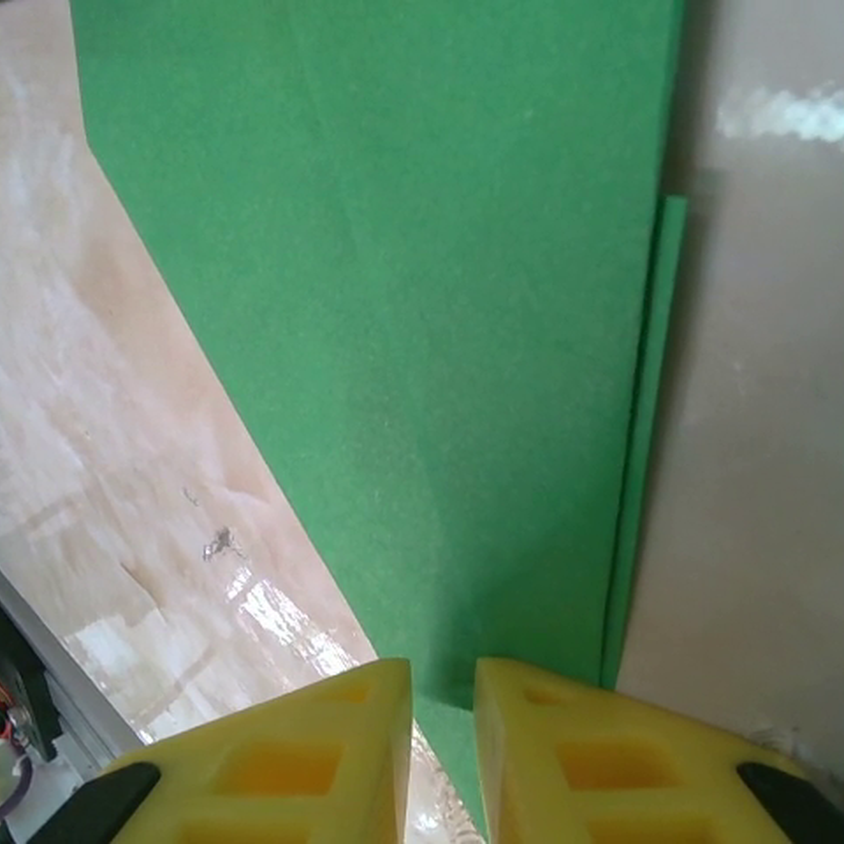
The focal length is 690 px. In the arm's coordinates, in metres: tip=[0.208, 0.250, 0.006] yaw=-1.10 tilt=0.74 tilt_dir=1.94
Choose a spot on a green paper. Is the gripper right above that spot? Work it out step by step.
Green paper: pixel (391, 203)
Spot straight below the gripper: (460, 685)
Gap right in the image ≈ -0.008 m
Gap up in the image ≈ 0.063 m
Image right, in the arm's axes = (cos(yaw), sin(yaw)) = (cos(-1.10), sin(-1.10)) = (0.454, -0.891)
Image up, in the arm's axes = (-sin(yaw), cos(yaw)) = (0.891, 0.454)
Move = gap right × image right + gap up × image up = -0.008 × (0.454, -0.891) + 0.063 × (0.891, 0.454) = (0.053, 0.036) m
Goal = tip + move = (0.208, 0.250) + (0.053, 0.036) = (0.261, 0.286) m
Distance to move = √(0.053² + 0.036²) = 0.064 m
Lined up (within 0.02 m)? 0.064 ≥ 0.02, so no
